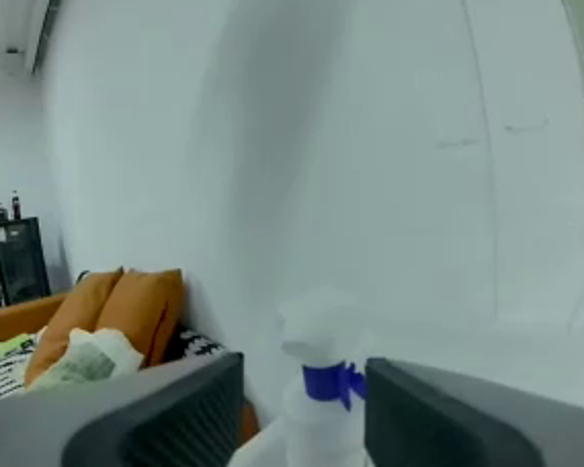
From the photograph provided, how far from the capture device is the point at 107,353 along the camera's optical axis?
0.567 metres

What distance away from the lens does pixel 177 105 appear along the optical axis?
0.611m

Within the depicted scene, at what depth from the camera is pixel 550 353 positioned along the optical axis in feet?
0.782

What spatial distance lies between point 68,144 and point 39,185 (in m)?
1.633

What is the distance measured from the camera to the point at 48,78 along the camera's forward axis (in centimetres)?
208.7

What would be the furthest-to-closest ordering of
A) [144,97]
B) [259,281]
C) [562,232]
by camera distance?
[144,97] → [259,281] → [562,232]

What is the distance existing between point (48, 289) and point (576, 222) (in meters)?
3.019

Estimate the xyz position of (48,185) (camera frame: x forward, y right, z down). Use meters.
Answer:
(2.648, -2.458, -0.436)

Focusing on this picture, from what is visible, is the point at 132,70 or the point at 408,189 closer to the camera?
the point at 408,189

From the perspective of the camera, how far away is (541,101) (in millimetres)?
212

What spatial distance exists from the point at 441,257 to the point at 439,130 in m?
0.134

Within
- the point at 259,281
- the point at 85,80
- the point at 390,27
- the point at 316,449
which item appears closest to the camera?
the point at 316,449

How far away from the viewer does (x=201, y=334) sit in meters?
0.718

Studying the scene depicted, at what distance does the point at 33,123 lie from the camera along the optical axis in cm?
254.2

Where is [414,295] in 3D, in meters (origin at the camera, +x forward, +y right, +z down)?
(0.338, 0.141, 0.074)

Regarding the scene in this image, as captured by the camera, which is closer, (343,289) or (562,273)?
(562,273)

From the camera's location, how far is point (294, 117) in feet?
1.333

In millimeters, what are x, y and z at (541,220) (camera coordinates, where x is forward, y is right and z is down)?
(235, 229, -8)

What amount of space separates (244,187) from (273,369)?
336mm

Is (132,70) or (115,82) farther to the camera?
(115,82)

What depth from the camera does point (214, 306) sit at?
0.652 metres

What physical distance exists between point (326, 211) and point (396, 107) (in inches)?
6.24

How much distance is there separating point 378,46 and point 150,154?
63.2 centimetres
